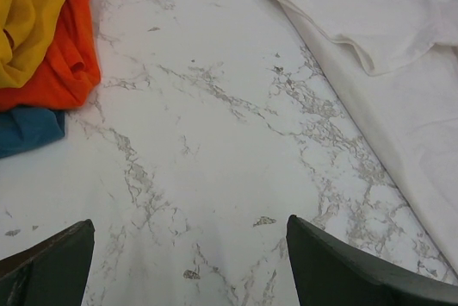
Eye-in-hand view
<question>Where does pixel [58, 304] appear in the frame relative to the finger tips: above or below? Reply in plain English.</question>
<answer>Pixel [58, 304] appears below the finger tips in the frame.</answer>
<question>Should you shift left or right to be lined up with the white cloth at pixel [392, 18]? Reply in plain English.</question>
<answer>The white cloth at pixel [392, 18] lies to the gripper's right.</answer>
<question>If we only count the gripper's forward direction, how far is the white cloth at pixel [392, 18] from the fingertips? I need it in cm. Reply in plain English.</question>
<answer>Depth-wise, along the approach, the white cloth at pixel [392, 18] lies in front of the fingers by 25.8 cm.</answer>
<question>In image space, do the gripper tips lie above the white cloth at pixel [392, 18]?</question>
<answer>No.</answer>
